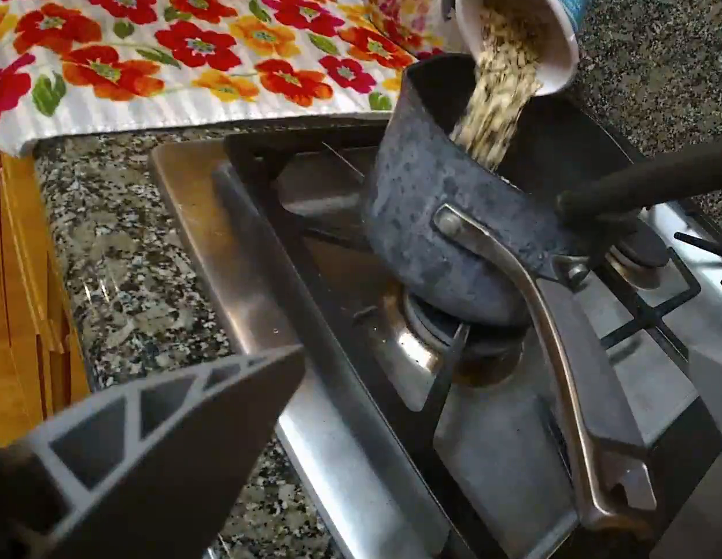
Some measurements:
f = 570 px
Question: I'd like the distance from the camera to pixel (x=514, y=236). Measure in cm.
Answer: Depth: 25.5 cm.

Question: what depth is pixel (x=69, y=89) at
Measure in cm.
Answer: Estimated at 36.8 cm.

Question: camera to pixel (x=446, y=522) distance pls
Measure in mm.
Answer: Roughly 239 mm from the viewpoint.

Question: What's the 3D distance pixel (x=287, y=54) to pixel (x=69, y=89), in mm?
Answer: Just about 192 mm.

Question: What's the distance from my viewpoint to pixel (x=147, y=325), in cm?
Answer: It's roughly 29.3 cm from the lens.

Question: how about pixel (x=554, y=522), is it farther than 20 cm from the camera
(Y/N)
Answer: Y

